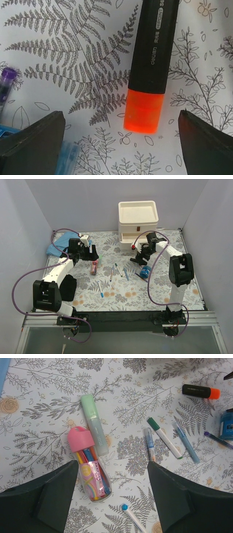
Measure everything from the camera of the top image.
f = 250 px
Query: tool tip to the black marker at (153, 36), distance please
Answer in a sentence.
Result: The distance from the fingertips to the black marker at (153, 36) is 5.9 centimeters.
